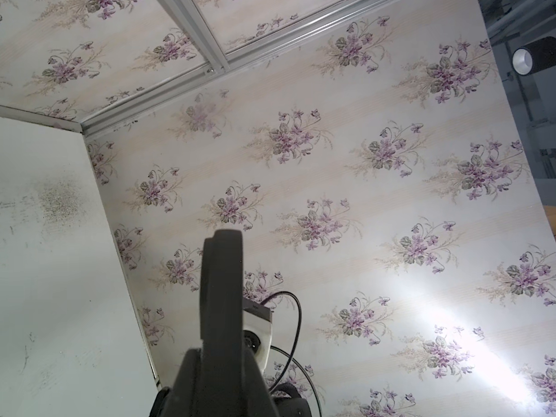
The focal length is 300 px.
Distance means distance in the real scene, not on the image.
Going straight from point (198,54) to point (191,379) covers 70.9 cm.
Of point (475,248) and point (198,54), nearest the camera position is point (198,54).
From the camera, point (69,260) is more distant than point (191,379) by 46.0 cm.
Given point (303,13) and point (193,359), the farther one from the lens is point (303,13).
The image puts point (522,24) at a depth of 247.7 cm.
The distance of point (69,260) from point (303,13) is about 70.0 cm.
